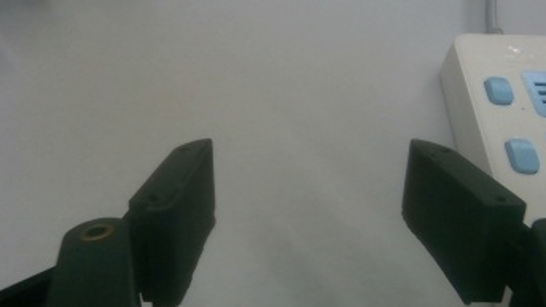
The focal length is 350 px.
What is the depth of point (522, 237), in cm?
6.9
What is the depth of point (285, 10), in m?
0.274
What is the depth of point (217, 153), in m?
0.203
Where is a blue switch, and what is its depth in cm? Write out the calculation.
Position in the image: (522, 155)
Edges: (517, 139), (528, 174)
Size in pixels = sqrt((528 - 517)**2 + (174 - 139)**2) = 37 px
Real size ~ 1.8 cm
Depth = focal length * real size / size in pixels = 350 * 1.8 / 37 = 17.0 cm
